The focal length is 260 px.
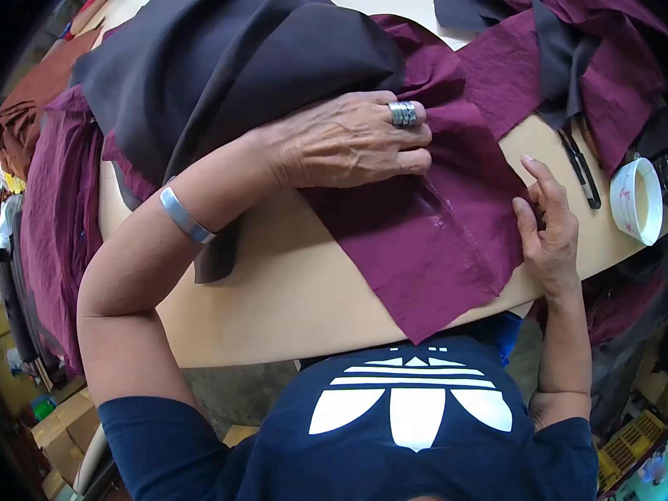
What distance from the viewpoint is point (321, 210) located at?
8.45 inches

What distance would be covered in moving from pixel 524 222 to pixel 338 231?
166 millimetres

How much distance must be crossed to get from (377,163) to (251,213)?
0.391 ft

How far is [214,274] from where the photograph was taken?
235mm

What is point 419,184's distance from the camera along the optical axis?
0.201 metres

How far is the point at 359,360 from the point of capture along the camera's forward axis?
22.2 cm

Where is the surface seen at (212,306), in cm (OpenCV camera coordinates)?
(-13.1, 5.8, 24.6)

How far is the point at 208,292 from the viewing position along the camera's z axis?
0.242m

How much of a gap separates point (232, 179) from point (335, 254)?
112 mm

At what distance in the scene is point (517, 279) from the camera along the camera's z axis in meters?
0.202

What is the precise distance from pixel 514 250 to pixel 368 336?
6.60 inches

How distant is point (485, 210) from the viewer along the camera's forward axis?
7.66 inches

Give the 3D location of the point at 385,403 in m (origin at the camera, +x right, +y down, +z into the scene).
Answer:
(0.039, 0.122, 0.174)

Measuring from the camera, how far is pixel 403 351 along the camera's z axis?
22.7 cm

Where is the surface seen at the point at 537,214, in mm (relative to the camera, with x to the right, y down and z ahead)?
(178, -35, 171)

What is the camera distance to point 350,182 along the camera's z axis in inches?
6.79
